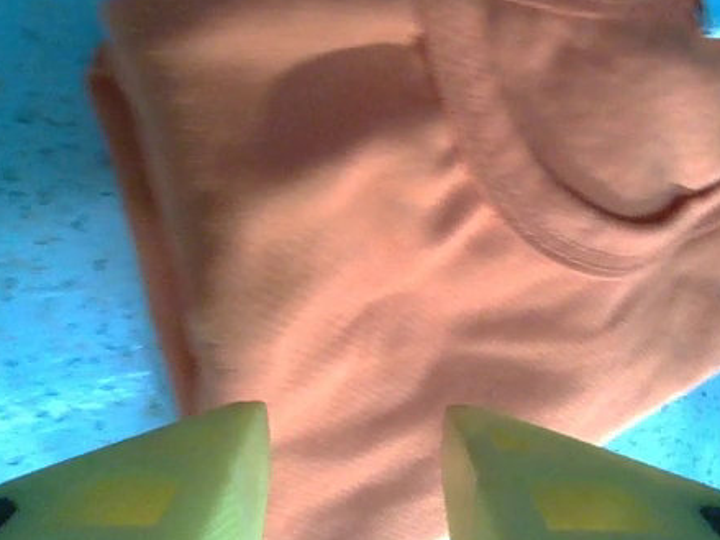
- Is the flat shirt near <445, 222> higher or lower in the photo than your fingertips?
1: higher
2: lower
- 1
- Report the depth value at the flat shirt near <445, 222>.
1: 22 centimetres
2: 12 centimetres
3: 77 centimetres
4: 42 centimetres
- 2
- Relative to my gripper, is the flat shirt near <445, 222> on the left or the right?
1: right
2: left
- 1
